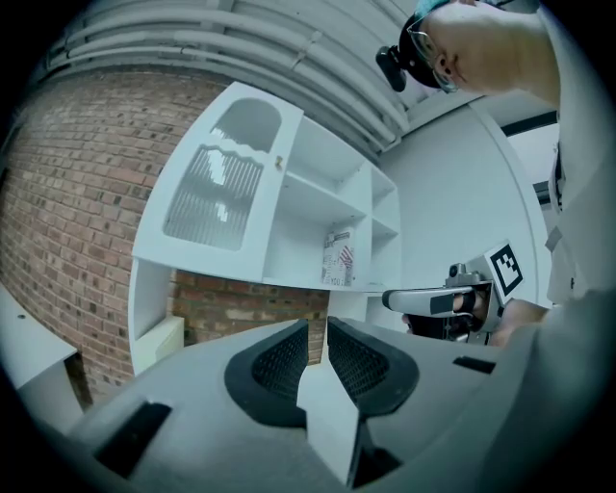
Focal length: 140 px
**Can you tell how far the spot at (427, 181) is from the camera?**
That's 89.8cm.

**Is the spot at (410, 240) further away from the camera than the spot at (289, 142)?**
yes

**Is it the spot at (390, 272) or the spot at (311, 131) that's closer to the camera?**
It looks like the spot at (311, 131) is nearer.

